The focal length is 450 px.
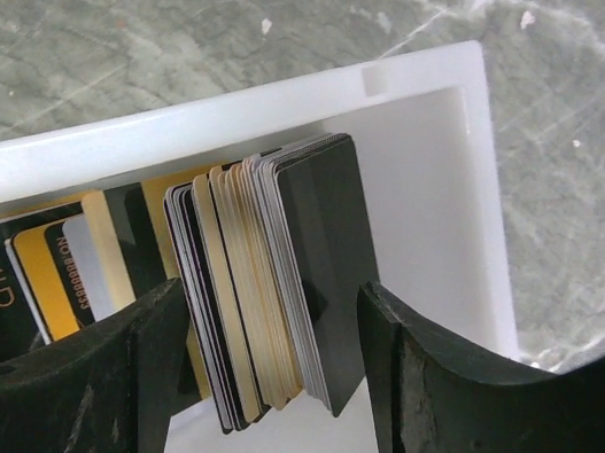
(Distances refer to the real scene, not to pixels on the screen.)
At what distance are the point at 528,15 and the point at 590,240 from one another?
138mm

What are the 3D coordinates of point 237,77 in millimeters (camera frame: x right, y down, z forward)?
(-25, -57, 172)

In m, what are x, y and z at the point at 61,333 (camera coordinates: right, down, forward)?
(-0.077, 0.034, 0.141)

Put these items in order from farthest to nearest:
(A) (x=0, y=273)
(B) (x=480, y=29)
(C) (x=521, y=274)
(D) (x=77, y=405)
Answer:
(C) (x=521, y=274), (B) (x=480, y=29), (A) (x=0, y=273), (D) (x=77, y=405)

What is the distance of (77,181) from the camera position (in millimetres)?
84

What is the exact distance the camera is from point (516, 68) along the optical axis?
0.759ft

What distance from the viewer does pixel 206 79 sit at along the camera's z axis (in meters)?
0.167

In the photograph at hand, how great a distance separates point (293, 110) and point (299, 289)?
0.205ft

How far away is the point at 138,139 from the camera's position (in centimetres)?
8.8

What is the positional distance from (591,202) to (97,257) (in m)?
0.272

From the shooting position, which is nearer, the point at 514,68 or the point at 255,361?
the point at 255,361

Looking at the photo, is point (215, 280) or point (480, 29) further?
point (480, 29)

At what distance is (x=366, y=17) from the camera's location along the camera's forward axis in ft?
0.628

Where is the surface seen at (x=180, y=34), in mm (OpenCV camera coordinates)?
(-44, -69, 161)

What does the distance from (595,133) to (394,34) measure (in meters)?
0.149

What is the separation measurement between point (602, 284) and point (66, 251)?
305mm

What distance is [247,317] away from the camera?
0.489 ft

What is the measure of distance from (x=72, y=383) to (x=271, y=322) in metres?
0.090

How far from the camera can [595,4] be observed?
24.9 centimetres

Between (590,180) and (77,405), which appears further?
(590,180)

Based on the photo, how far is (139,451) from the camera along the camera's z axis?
0.284 feet

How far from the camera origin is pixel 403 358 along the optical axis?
0.265 ft

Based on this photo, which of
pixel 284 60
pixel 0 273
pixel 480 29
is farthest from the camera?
pixel 480 29
